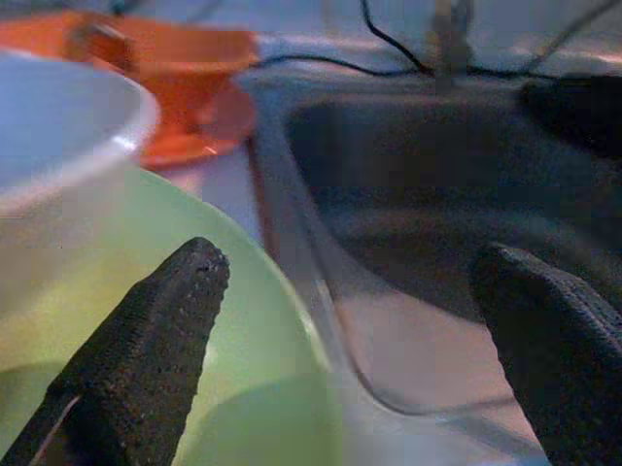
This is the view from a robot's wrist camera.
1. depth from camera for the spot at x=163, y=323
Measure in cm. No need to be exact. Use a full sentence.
The spot at x=163, y=323 is at a depth of 7cm.
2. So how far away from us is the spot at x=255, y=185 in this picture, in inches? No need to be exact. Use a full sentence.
In camera coordinates, the spot at x=255, y=185 has a depth of 10in.
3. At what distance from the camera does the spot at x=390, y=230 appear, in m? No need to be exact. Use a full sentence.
The z-distance from the camera to the spot at x=390, y=230 is 0.52m.
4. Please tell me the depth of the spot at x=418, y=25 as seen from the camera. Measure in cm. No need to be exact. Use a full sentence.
The spot at x=418, y=25 is at a depth of 49cm.
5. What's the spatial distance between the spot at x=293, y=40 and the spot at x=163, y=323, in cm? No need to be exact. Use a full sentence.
The segment joining the spot at x=293, y=40 and the spot at x=163, y=323 has a length of 48cm.
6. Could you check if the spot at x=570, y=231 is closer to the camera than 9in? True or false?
false
